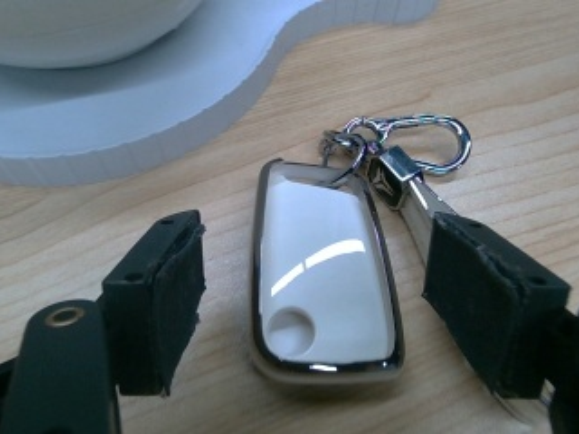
point column 203, row 331 camera range = 0.114 m
direct distance point column 375, row 398–the metal clip located at column 427, row 140 = 0.099 m
lens-to-white key fob located at column 326, row 279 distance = 0.111 m
